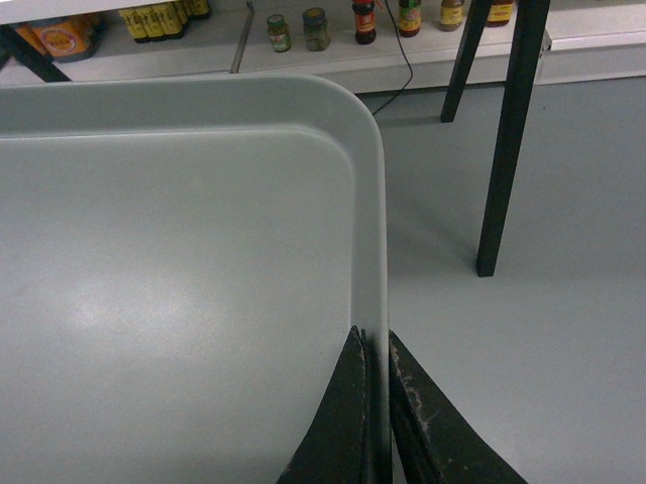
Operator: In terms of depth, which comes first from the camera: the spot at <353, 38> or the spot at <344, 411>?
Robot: The nearer one is the spot at <344, 411>.
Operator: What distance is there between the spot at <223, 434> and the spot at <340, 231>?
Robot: That's roughly 2.4 inches.
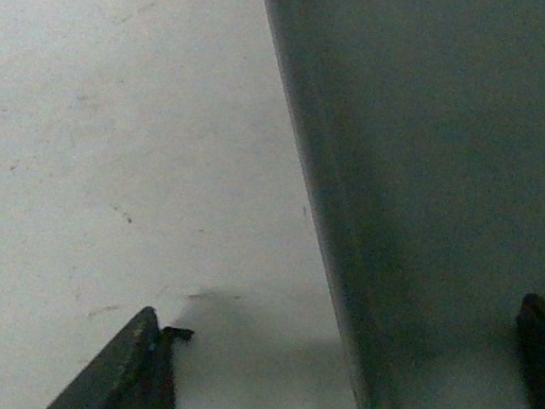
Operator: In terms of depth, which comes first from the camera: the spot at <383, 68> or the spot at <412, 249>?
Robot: The nearer one is the spot at <412, 249>.
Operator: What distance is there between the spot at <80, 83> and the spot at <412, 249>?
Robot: That's roughly 3.5 inches.
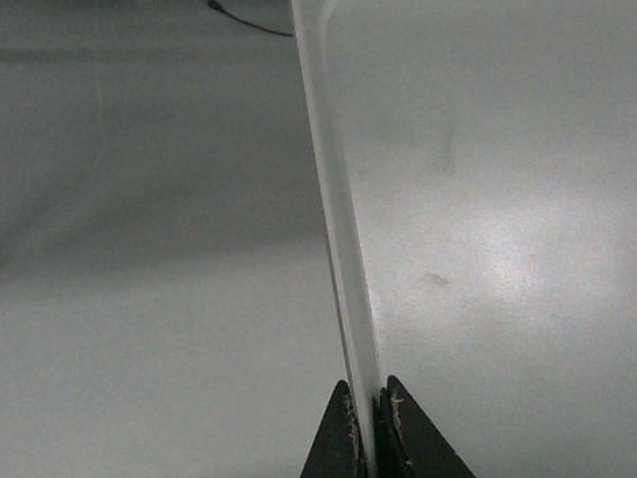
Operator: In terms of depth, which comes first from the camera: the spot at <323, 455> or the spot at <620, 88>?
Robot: The nearer one is the spot at <323, 455>.
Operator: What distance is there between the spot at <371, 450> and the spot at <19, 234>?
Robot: That's roughly 42.5 inches.
